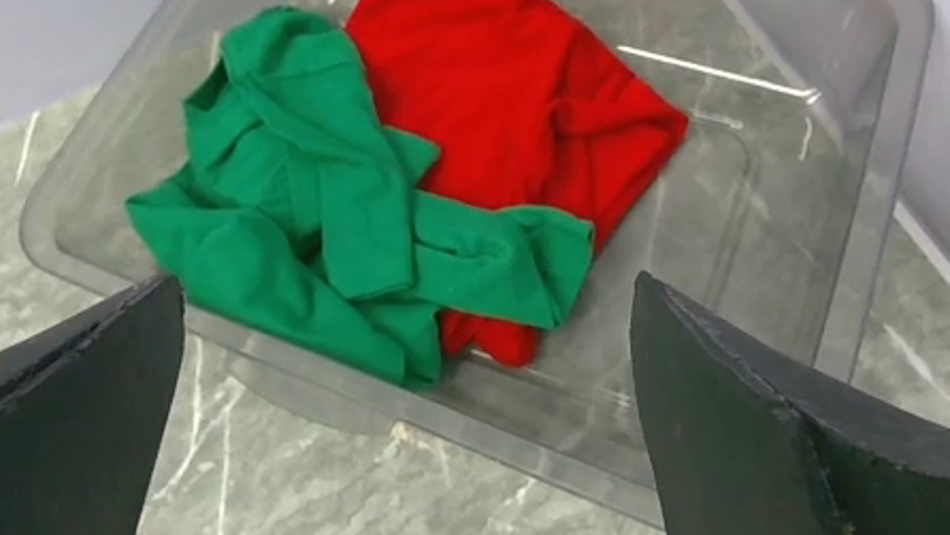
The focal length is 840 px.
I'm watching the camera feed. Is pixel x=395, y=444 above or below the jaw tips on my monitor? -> below
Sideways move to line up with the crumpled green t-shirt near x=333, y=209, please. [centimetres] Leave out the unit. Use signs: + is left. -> 4.9
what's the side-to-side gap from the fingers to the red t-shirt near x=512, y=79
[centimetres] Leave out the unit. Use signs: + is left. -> -5.1
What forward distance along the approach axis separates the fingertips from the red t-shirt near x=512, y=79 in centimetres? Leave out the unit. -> 29.7
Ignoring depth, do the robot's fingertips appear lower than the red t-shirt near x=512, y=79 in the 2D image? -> yes
